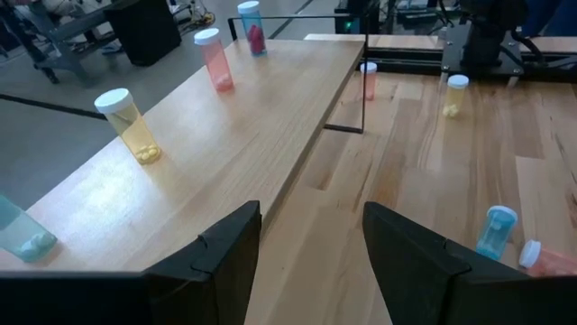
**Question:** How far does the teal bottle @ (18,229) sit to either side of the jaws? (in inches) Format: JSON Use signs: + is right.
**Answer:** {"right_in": -7.4}

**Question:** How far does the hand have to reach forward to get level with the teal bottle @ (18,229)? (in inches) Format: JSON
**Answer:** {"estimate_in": 2.6}

